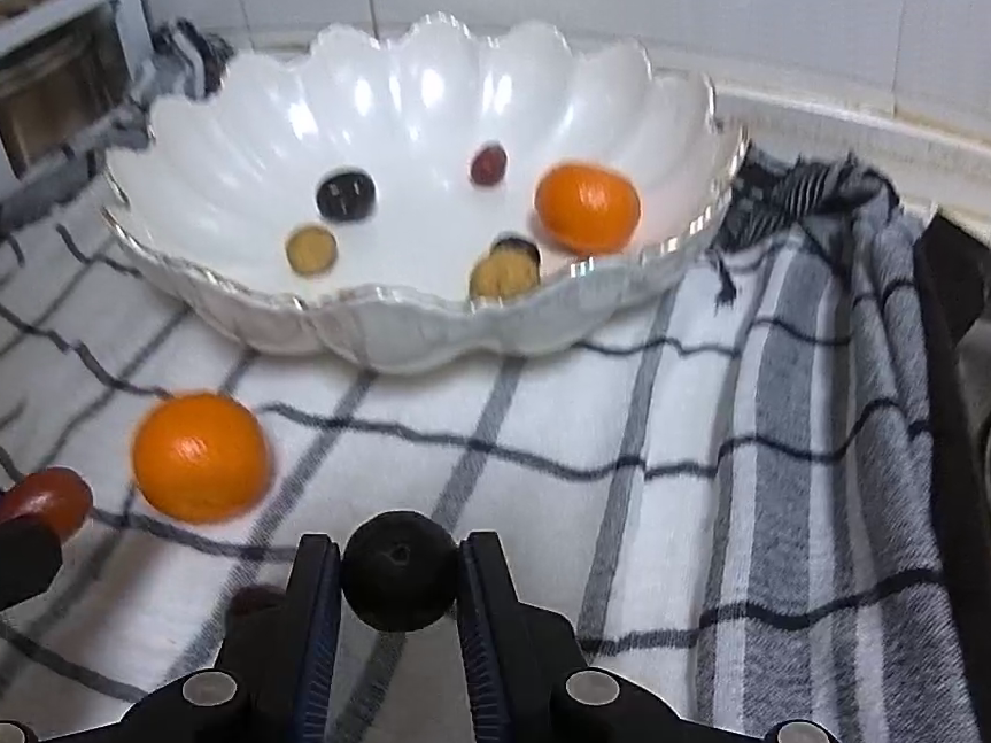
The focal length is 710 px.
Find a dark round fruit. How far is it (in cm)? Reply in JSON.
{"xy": [396, 559], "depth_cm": 11.9}
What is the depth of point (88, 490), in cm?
15.0
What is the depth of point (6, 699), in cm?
17.9
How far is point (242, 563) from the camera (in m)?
0.215
